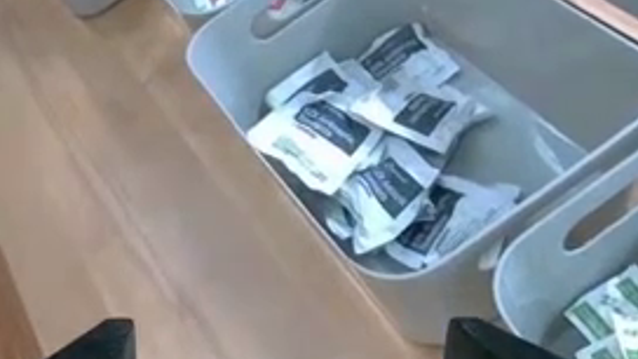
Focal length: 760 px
The distance from the camera to pixel (228, 83) is 41 cm.
Measured from the camera, pixel (620, 78) is 32 cm away.
Of pixel (141, 174) and pixel (188, 292), the camera is farther from pixel (141, 174).
Pixel (341, 210) lies at roughly 38 cm from the camera.
The photo places pixel (571, 226) at a depth of 28 cm.
From where the picture was taken, pixel (111, 66) is about 53 cm away.
